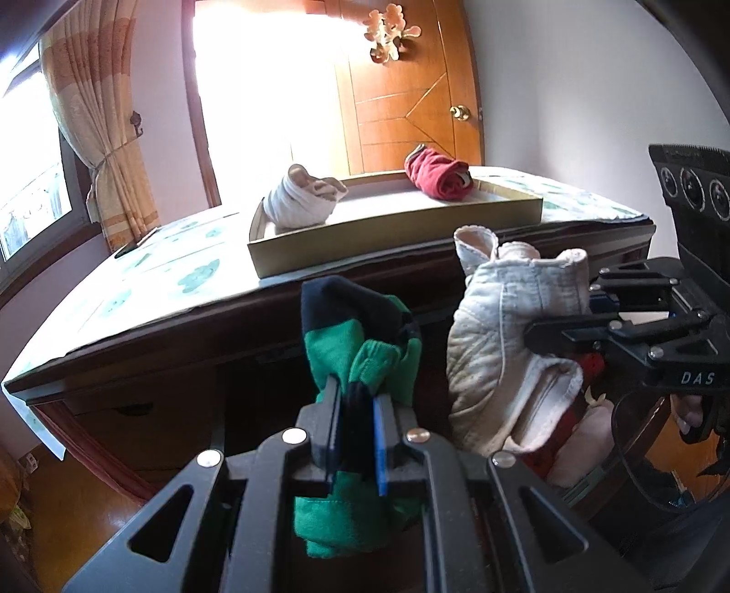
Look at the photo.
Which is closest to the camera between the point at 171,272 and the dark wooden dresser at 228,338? I'd say the dark wooden dresser at 228,338.
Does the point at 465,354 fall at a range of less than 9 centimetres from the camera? nope
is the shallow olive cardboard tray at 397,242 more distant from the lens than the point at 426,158 nope
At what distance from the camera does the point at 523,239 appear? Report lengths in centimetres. I'd say 19.4 centimetres.
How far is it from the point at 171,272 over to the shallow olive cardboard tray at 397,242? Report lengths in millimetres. roughly 206 millimetres
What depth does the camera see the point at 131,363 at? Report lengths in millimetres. It's about 148 millimetres away.
